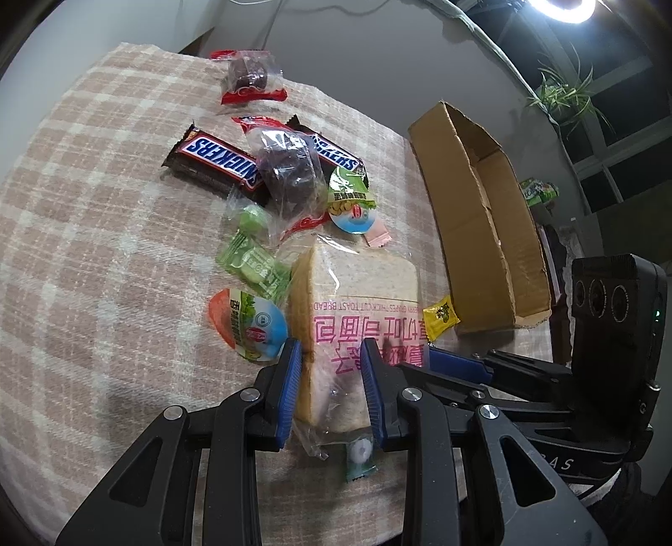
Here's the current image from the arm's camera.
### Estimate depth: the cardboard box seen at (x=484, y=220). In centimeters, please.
Maybe 19.0 cm.

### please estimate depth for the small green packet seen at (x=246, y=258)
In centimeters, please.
The small green packet seen at (x=246, y=258) sits about 14.3 cm away.

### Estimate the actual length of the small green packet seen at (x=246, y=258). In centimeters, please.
About 4.3 cm, I think.

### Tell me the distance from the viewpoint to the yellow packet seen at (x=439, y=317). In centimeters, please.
Estimated at 20.5 cm.

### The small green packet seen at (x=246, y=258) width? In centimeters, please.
Close to 2.2 cm.

